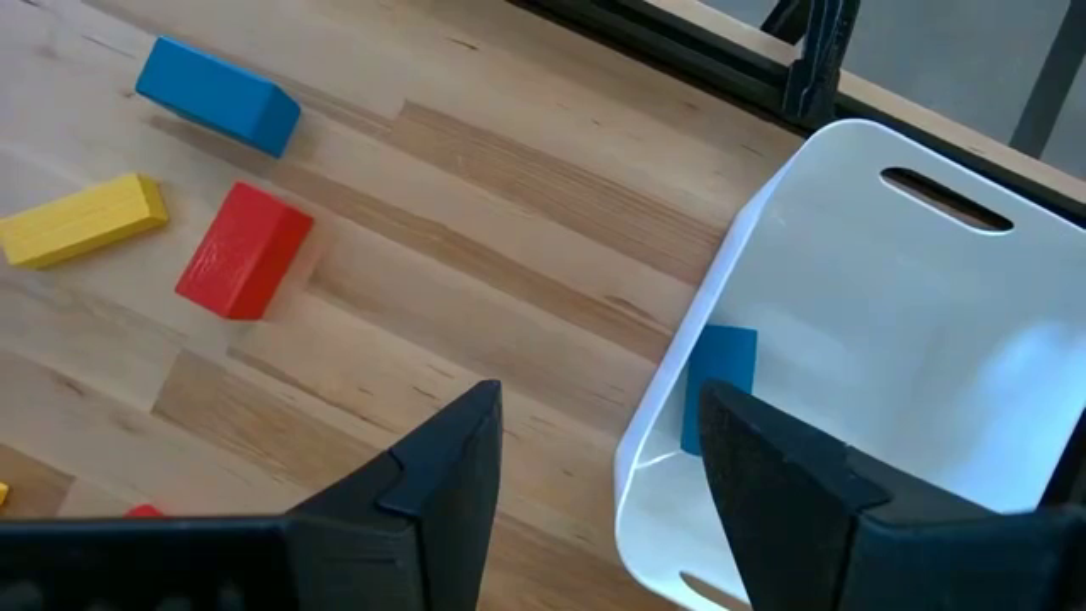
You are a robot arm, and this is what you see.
gripper aperture needed for the blue block seen at (212, 92)? -> about 0.031 metres
Work out how far the red block seen at (240, 263) is from the yellow arch block seen at (95, 218). -> about 0.087 metres
How long is the red block seen at (240, 263), as best you can tell? -> about 0.060 metres
Find the depth of the yellow arch block seen at (95, 218). -> about 0.271 metres
